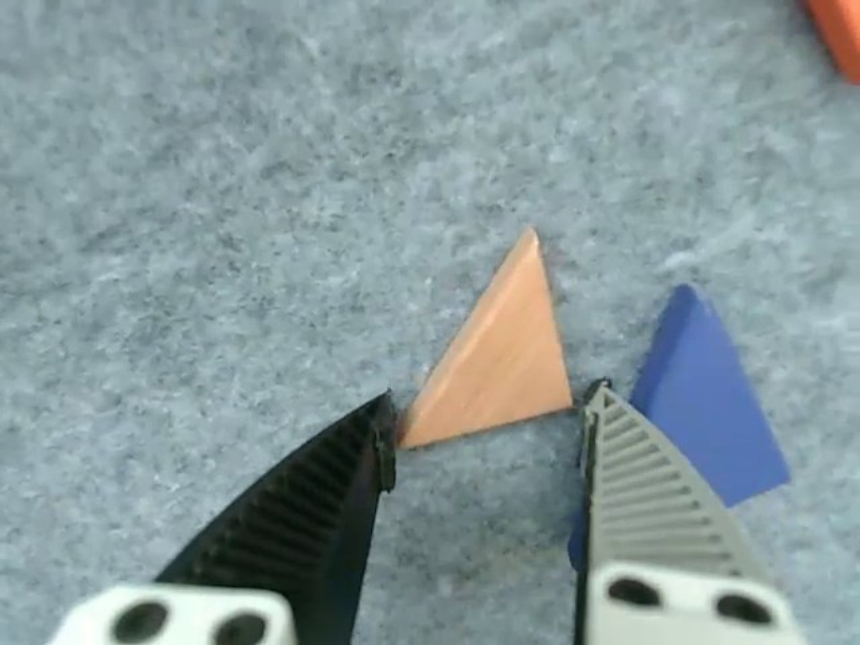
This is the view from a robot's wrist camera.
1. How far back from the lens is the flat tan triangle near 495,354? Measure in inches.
4.2 inches
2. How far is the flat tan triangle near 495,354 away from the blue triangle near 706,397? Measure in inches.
1.4 inches
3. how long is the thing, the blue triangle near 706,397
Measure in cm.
3.5 centimeters
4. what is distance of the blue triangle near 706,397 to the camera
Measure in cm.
10.3 centimeters
